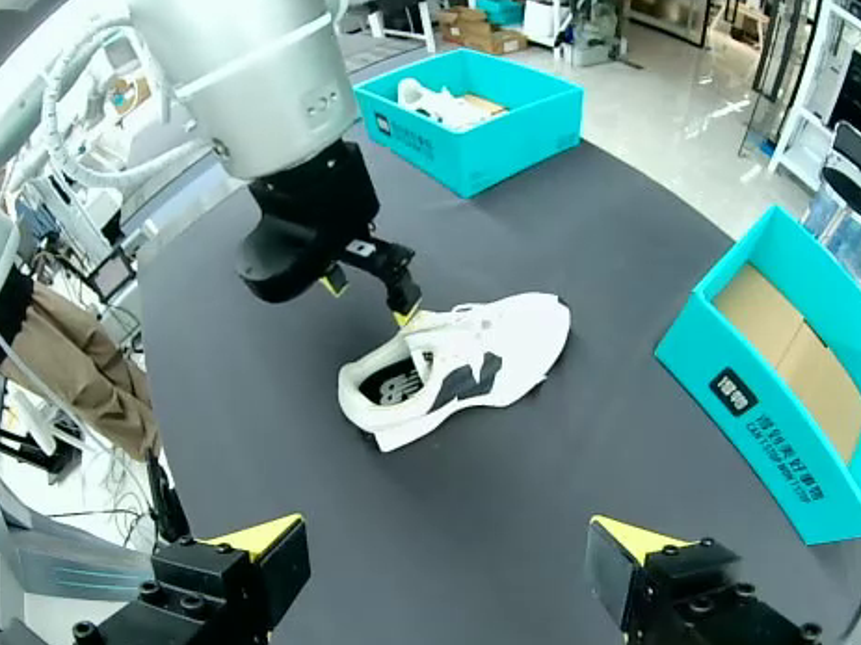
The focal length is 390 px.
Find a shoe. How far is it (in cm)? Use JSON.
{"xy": [458, 365], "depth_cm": 40.6}
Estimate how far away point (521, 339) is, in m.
0.445
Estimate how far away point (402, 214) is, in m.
0.627
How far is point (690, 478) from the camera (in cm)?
39.6
